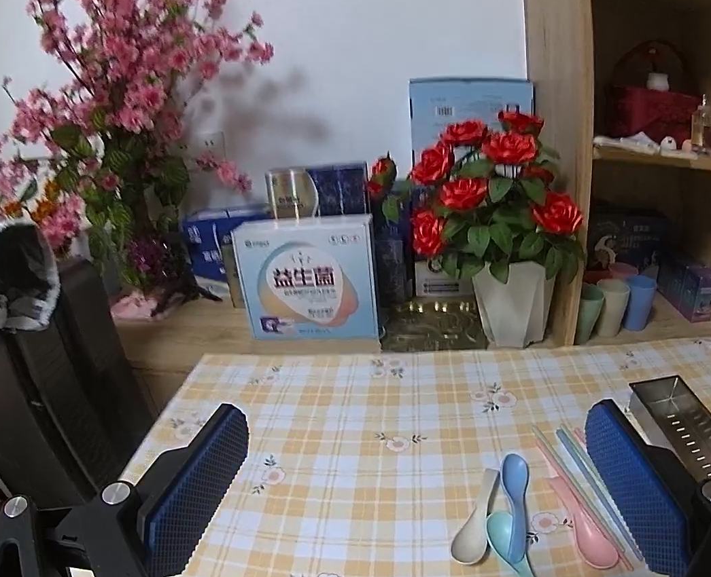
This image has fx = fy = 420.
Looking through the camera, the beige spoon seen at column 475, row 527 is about 0.384 meters away.
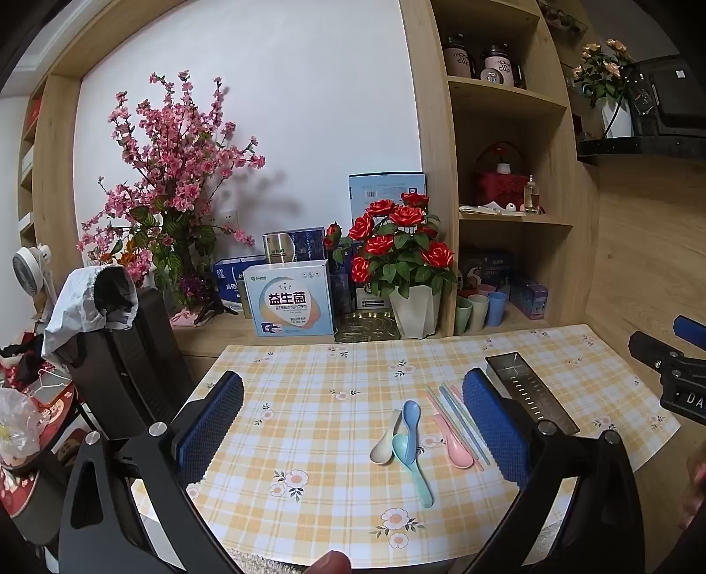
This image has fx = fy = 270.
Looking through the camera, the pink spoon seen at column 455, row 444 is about 0.400 meters away.
